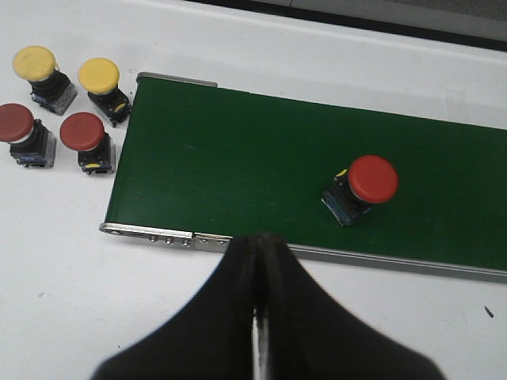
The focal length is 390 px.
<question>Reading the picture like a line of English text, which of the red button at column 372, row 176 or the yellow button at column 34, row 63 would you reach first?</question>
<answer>The yellow button.</answer>
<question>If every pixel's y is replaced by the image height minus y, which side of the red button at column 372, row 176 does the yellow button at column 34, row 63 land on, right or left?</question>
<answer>Left.</answer>
